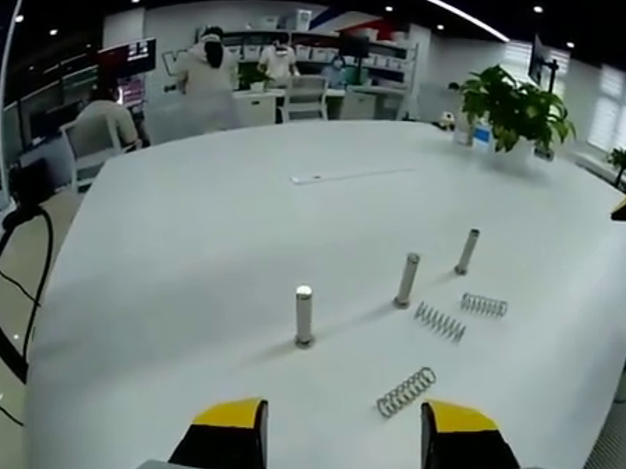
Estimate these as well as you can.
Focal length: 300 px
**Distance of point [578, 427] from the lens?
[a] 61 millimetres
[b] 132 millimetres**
b

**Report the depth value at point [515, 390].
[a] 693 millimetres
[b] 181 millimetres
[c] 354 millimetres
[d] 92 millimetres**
b

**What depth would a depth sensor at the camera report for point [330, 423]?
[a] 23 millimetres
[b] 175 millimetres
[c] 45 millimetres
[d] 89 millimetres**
b

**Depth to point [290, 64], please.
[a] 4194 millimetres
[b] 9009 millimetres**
a

